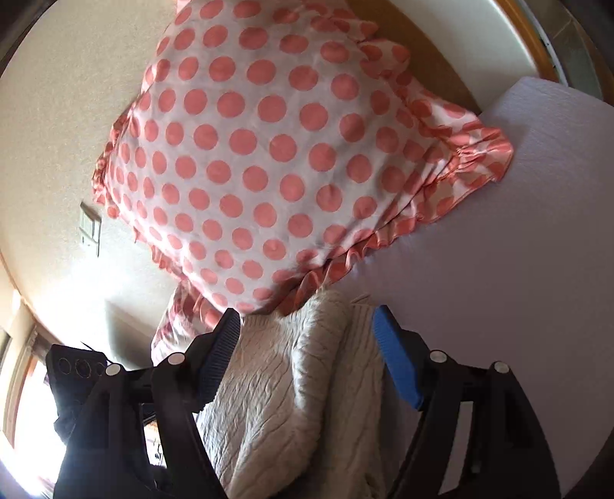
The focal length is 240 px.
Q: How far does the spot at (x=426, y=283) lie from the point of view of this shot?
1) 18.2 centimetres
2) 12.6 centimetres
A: 1
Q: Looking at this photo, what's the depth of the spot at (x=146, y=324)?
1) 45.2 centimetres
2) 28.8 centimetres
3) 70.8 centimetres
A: 3
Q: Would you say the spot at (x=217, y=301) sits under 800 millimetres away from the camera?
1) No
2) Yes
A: 2
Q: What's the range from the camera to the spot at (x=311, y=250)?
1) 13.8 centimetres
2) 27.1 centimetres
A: 2
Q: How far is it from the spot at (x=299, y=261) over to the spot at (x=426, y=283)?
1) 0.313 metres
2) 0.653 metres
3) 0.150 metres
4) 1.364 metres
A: 3
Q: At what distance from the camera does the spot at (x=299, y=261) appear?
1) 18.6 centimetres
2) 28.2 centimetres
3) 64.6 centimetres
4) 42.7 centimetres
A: 2
